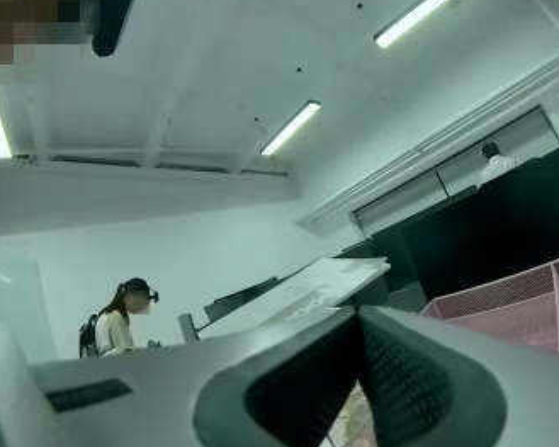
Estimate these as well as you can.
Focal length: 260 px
Depth to the spot at (401, 73), please.
A. 2.7 metres
B. 1.4 metres
A.
Depth to the spot at (148, 191), please.
A. 5.3 metres
B. 3.5 metres
B.
Depth to the spot at (267, 153), please.
A. 2.1 metres
B. 3.3 metres
B.
Depth to the spot at (369, 94), please.
A. 6.8 metres
B. 3.1 metres
C. 1.4 metres
B.
Depth to the spot at (444, 158), please.
A. 2.8 metres
B. 12.2 metres
C. 5.9 metres
A.
Depth to the spot at (293, 175), please.
A. 4.7 metres
B. 2.5 metres
A.
the depth at the spot at (388, 199)?
A. 3.7 metres
B. 16.0 metres
C. 7.7 metres
D. 33.3 metres
A.
